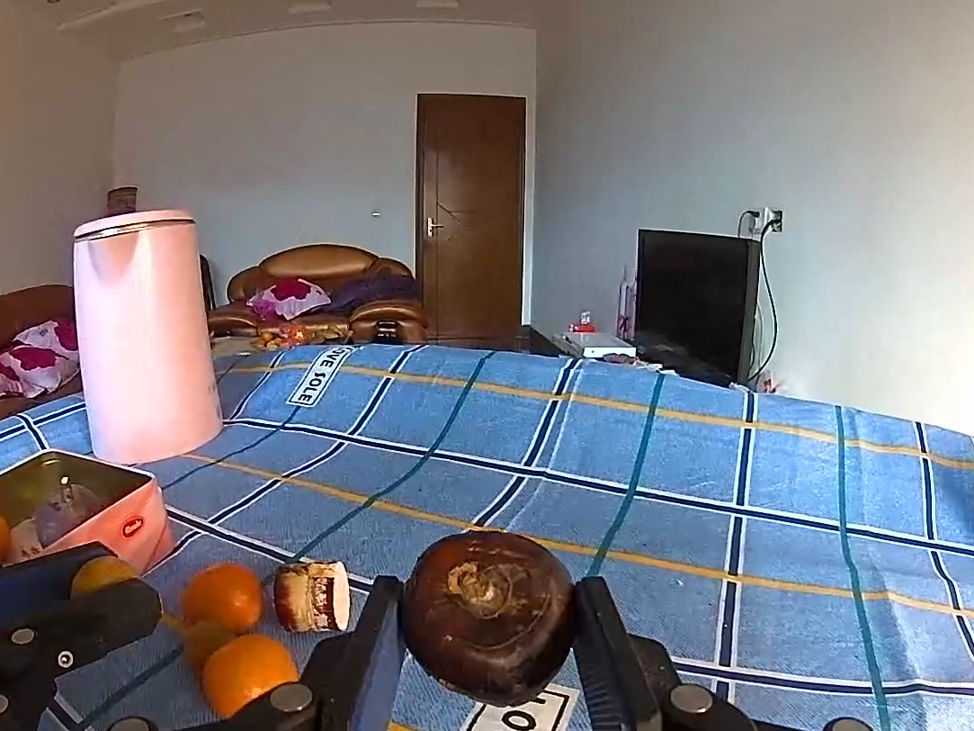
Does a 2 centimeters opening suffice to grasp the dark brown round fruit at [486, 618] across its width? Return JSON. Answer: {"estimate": false}
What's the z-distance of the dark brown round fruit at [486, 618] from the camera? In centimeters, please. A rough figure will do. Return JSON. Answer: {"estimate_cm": 11}
